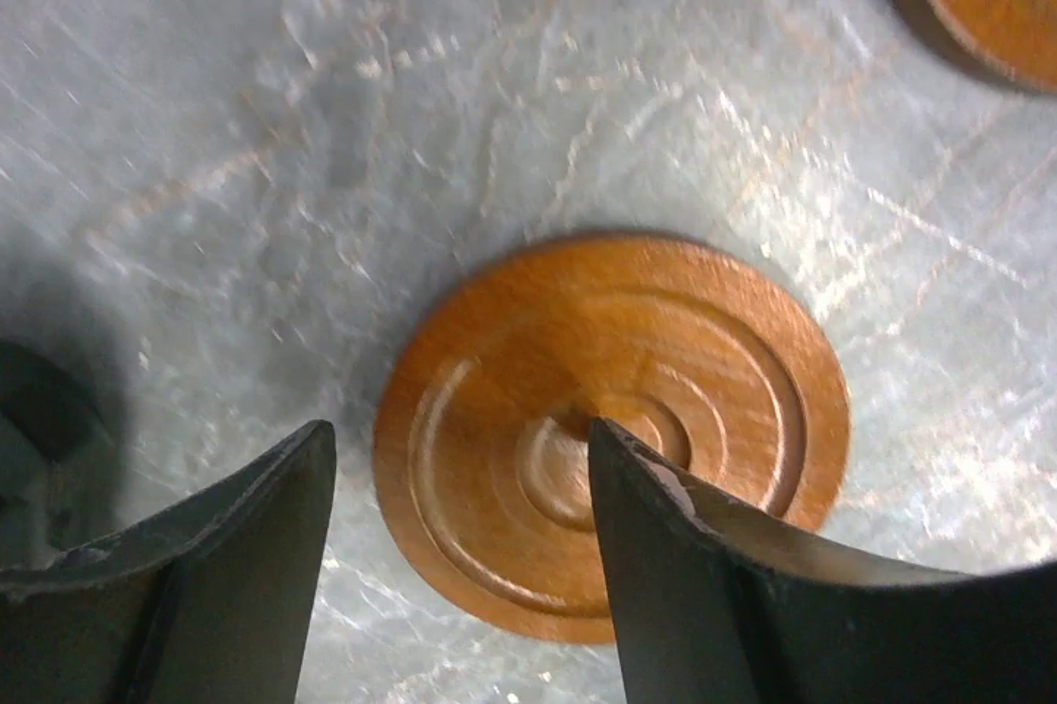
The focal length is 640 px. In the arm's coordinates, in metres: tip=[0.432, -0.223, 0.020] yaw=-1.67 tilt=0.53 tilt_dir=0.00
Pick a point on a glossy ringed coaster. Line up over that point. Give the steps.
Glossy ringed coaster: at (1021, 33)
Going straight down, the gripper lands at: (459, 426)
Error right in the image ≈ 0.102 m
Error up in the image ≈ 0.083 m
Image right, in the arm's axes = (cos(yaw), sin(yaw)) = (cos(-1.67), sin(-1.67)) = (-0.099, -0.995)
Image up, in the arm's axes = (-sin(yaw), cos(yaw)) = (0.995, -0.099)
Move = error right × image right + error up × image up = 0.102 × (-0.099, -0.995) + 0.083 × (0.995, -0.099) = (0.072, -0.110) m
Target = tip + move = (0.432, -0.223) + (0.072, -0.110) = (0.504, -0.333) m
Length of the move = √(0.072² + (-0.110)²) = 0.131 m
Lined up before the move (within 0.02 m)? 0.131 ≥ 0.02, so no
